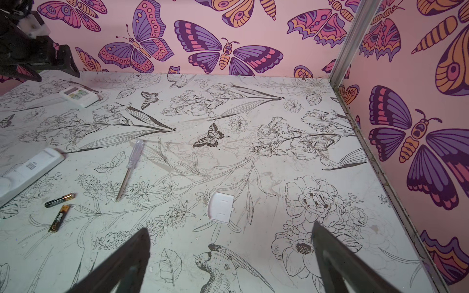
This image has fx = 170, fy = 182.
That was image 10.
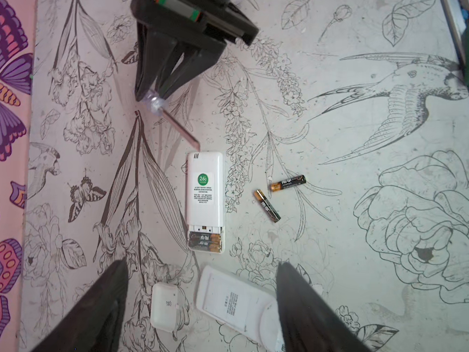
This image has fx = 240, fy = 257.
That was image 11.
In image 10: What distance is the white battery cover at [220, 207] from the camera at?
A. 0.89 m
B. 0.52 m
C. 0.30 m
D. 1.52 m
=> C
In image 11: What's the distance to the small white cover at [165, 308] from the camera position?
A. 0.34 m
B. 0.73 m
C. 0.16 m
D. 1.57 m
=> A
